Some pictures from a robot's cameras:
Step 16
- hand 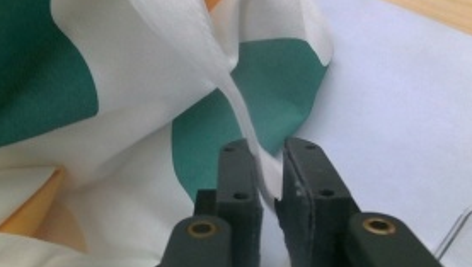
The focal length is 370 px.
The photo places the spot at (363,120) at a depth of 9.6 inches.
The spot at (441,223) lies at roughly 7.9 inches from the camera.
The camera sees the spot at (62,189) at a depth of 8.7 inches.
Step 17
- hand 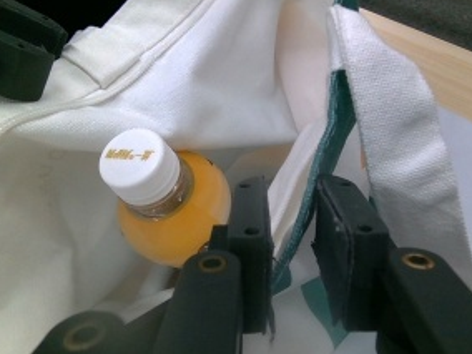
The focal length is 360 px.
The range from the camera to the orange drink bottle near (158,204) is 6.3 inches.
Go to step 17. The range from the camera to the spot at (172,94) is 6.7 inches.
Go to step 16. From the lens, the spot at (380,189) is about 8.5 inches away.
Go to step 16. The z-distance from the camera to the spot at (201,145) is 8.8 inches.
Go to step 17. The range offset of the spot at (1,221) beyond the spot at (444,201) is 2.8 inches.
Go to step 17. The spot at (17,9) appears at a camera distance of 6.4 inches.
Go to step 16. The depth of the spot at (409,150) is 9.0 inches.
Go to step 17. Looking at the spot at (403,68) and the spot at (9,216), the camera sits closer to the spot at (403,68).
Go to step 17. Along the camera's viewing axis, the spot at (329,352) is 9.6 inches out.
